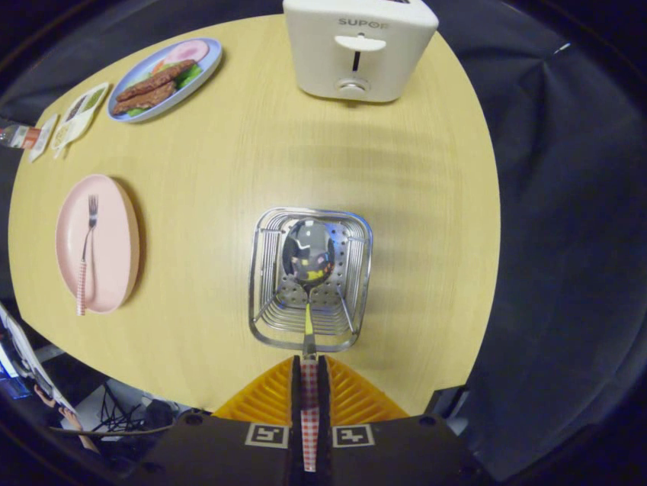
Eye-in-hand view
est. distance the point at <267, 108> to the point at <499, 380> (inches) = 26.6
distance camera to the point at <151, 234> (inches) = 9.9
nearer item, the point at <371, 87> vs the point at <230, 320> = point at <371, 87>
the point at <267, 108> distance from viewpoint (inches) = 9.8
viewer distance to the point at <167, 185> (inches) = 9.9
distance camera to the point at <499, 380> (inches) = 12.8
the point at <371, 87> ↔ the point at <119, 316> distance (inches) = 18.4
